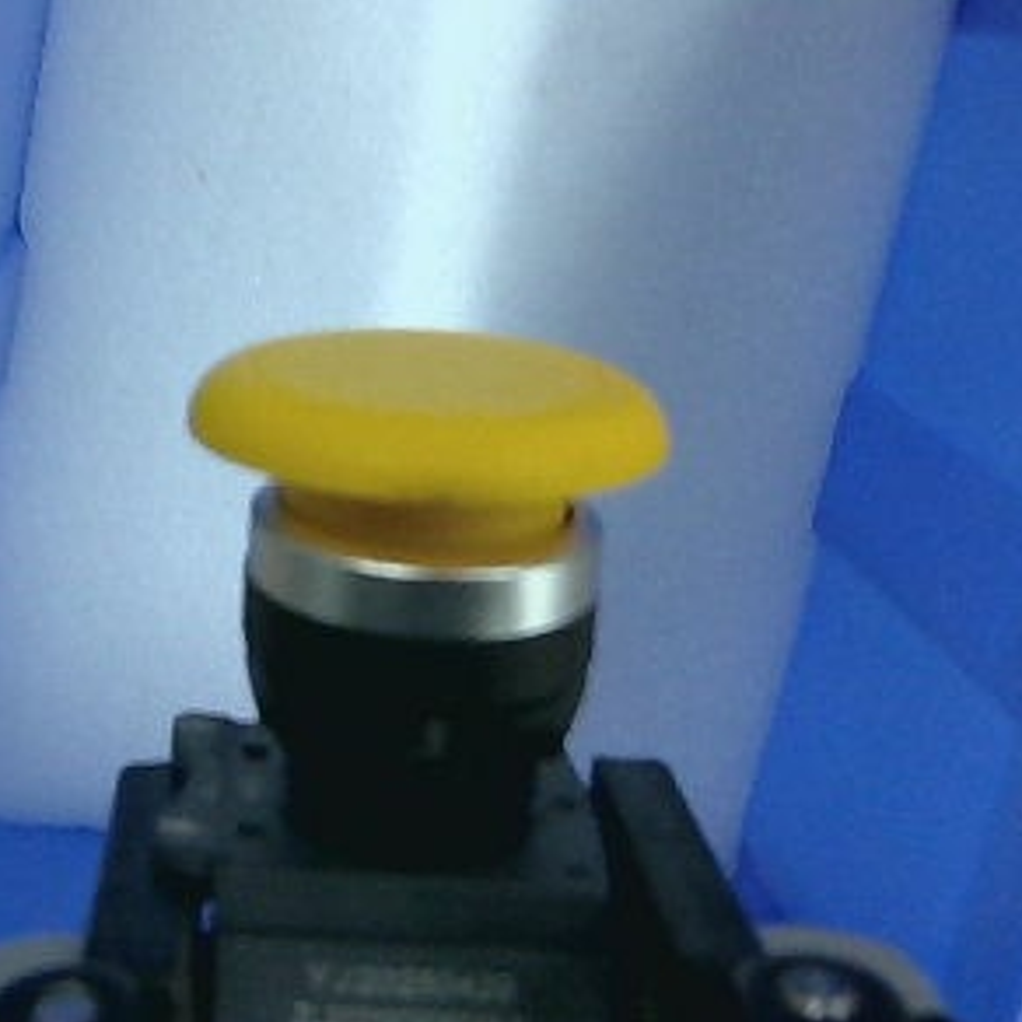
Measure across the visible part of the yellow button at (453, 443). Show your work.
Physical size ≈ 4.2 cm
Edge pixels: (193, 430), (668, 455)
Apparent size = √((668 − 193)² + (455 − 430)²) = 476 px
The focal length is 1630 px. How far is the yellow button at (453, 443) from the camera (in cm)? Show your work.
Depth = focal length × physical size / apparent size = 1630 × 4.2 / 476 = 14.4 cm
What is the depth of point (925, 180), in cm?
31.8
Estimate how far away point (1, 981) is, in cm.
12.0
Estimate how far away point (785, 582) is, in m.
0.34
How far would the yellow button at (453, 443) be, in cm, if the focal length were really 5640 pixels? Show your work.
Depth = focal length × physical size / apparent size = 5640 × 4.2 / 476 = 49.8 cm
